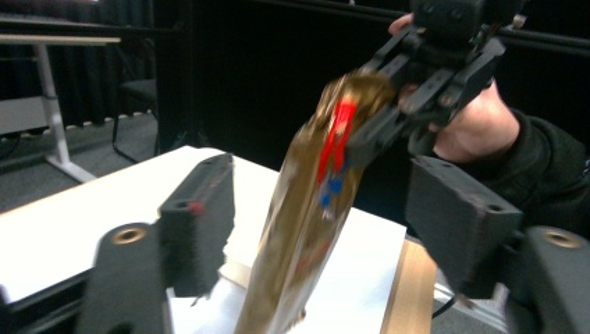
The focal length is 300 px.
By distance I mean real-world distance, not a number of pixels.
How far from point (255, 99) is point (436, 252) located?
1.158m

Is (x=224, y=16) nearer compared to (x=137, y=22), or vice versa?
(x=224, y=16)

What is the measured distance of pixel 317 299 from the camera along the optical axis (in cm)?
36.5

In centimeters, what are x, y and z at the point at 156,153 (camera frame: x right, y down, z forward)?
(-73.9, -6.8, 162.1)

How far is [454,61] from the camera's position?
0.649ft

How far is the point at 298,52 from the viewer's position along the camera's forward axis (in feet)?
3.444

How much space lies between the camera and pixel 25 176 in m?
1.429

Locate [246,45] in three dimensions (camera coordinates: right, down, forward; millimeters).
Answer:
(-176, -459, 1138)

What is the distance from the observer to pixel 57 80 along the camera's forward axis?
1.778 m

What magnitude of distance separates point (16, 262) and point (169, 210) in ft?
1.349

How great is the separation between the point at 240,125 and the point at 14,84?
1170 millimetres

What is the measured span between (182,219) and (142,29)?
1299mm

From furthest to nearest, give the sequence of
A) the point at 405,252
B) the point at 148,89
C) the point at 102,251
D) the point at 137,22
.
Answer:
the point at 137,22
the point at 148,89
the point at 405,252
the point at 102,251

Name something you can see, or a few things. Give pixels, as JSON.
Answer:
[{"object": "bag", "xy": [306, 223]}]

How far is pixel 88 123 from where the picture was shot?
6.589 ft

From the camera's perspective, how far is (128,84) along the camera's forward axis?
162.7 centimetres

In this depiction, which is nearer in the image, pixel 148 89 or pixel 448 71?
pixel 448 71

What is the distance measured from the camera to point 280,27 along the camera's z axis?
3.480ft
